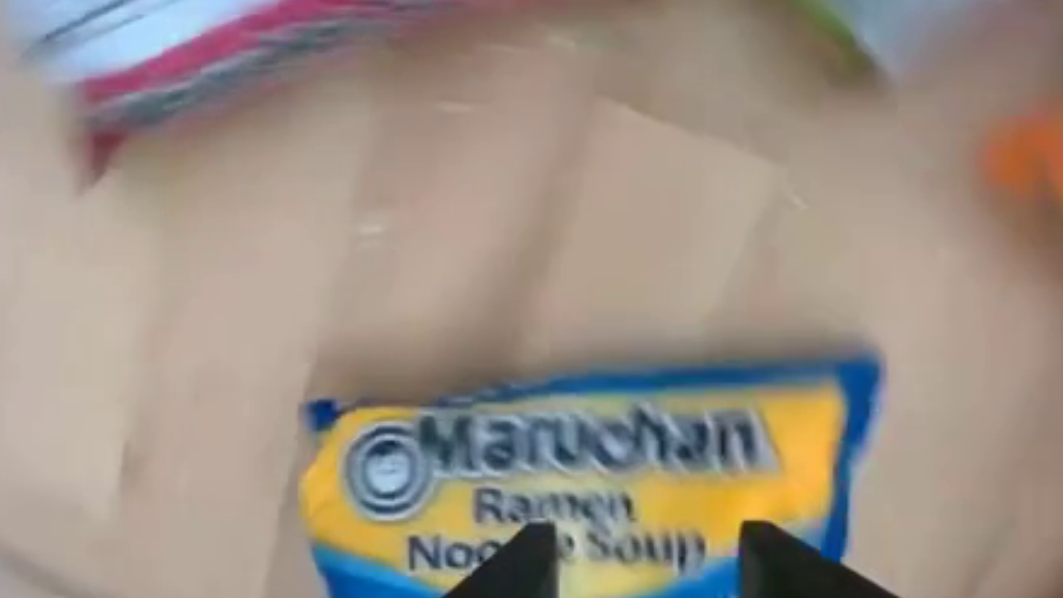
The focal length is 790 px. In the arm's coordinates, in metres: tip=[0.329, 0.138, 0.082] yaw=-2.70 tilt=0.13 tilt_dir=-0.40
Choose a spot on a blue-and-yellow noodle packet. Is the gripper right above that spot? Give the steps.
Blue-and-yellow noodle packet: at (654, 456)
Going straight down, the gripper lands at: (658, 419)
Gap right in the image ≈ -0.001 m
Gap up in the image ≈ -0.009 m
Image right, in the arm's axes = (cos(yaw), sin(yaw)) = (cos(-2.70), sin(-2.70)) = (-0.904, -0.427)
Image up, in the arm's axes = (-sin(yaw), cos(yaw)) = (0.427, -0.904)
Move = gap right · image right + gap up · image up = -0.001 · (-0.904, -0.427) + (-0.009) · (0.427, -0.904) = (-0.003, 0.009) m
Target = tip + move = (0.329, 0.138) + (-0.003, 0.009) = (0.326, 0.147) m
Length of the move = √((-0.003)² + 0.009²) = 0.009 m
Lined up (within 0.02 m)? 0.009 < 0.02, so yes
